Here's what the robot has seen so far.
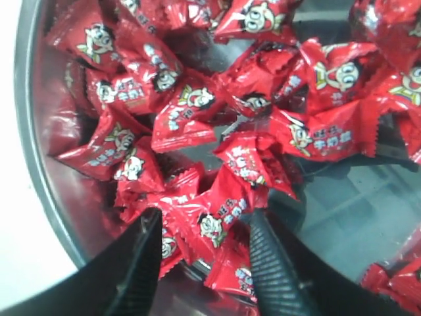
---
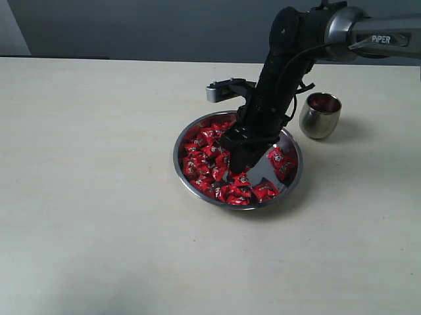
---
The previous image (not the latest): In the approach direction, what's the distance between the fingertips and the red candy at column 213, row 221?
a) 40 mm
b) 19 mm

b) 19 mm

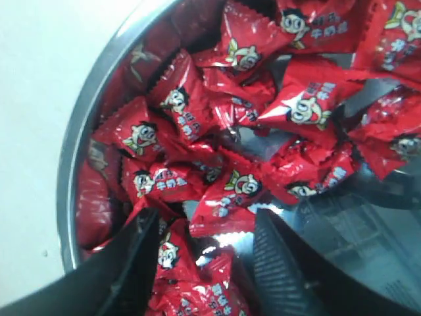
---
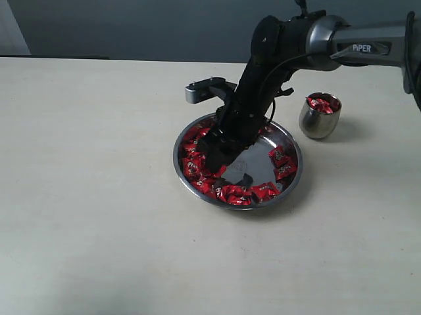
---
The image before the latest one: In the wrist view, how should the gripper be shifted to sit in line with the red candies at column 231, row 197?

10 mm to the right, 5 mm up

